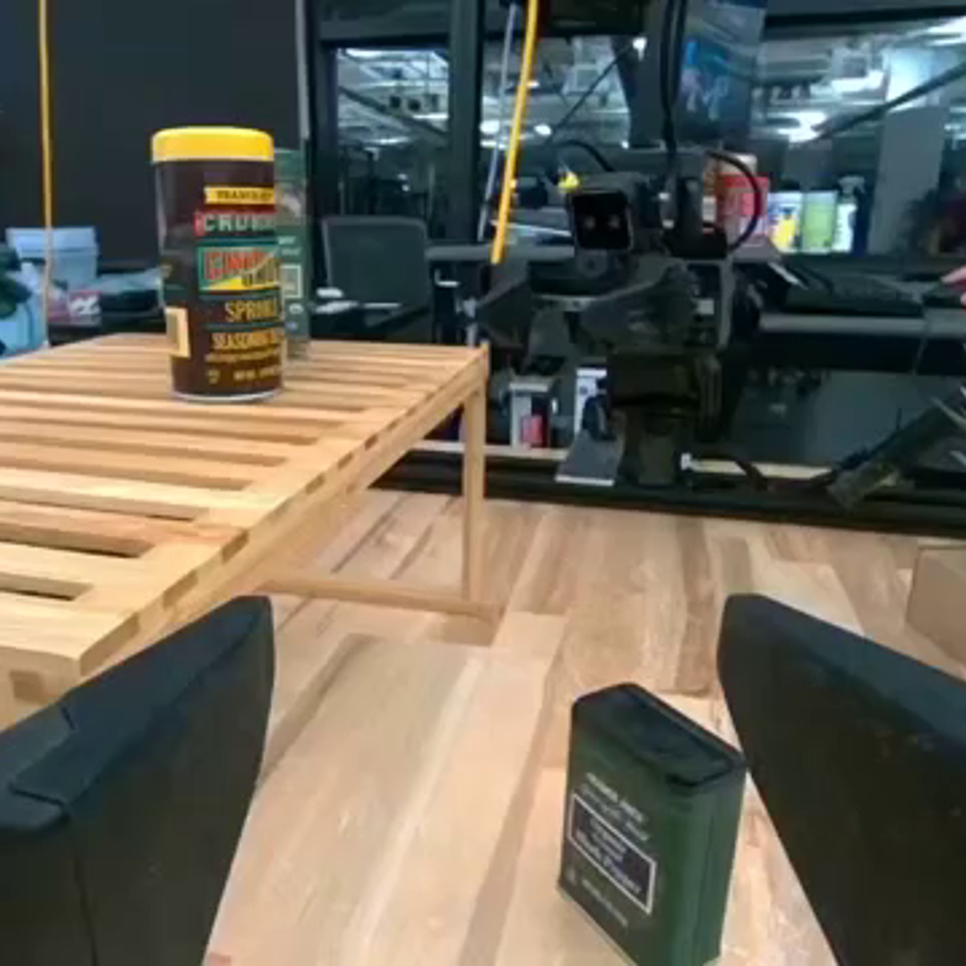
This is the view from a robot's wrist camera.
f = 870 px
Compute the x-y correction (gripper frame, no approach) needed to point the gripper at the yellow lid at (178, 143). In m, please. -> It's 0.101 metres to the left and 0.069 metres up in the gripper's frame.
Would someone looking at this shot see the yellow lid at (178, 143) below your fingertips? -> No.
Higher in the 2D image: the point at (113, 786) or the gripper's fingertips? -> In the 2D image, the gripper's fingertips appear higher than the point at (113, 786).
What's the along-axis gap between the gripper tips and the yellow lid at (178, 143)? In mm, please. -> Approximately 265 millimetres.
